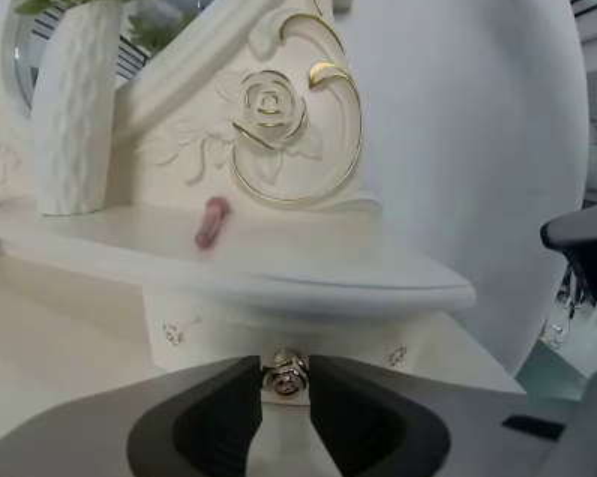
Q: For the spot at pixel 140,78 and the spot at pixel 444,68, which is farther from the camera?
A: Looks like the spot at pixel 444,68.
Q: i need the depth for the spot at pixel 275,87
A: The depth is 17.1 cm.
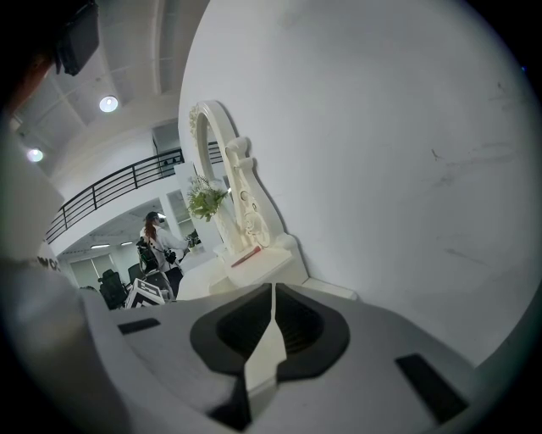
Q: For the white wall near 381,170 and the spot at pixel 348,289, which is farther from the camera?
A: Looks like the spot at pixel 348,289.
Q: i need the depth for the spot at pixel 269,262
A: The depth is 30.8 cm.
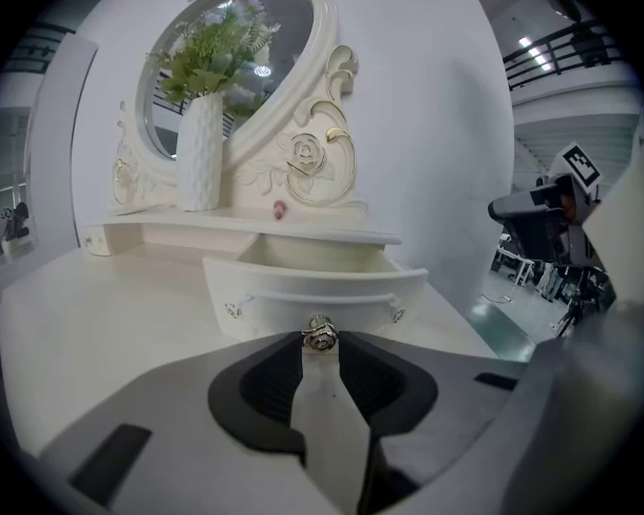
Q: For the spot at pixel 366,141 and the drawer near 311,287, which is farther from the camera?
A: Looks like the spot at pixel 366,141.
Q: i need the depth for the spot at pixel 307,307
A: The depth is 10.4 cm.
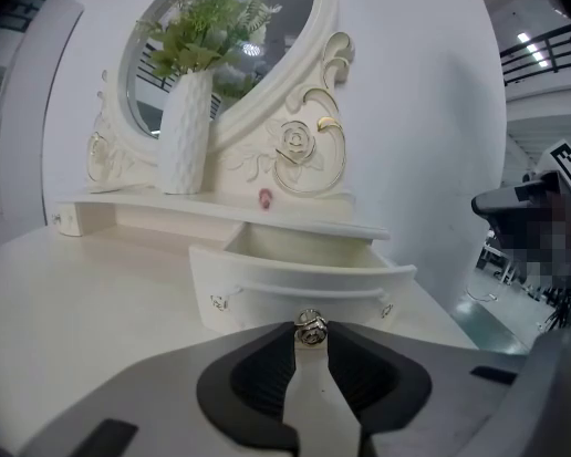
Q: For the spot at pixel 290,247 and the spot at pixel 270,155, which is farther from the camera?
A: Looks like the spot at pixel 270,155.
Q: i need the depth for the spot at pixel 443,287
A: The depth is 32.6 cm.
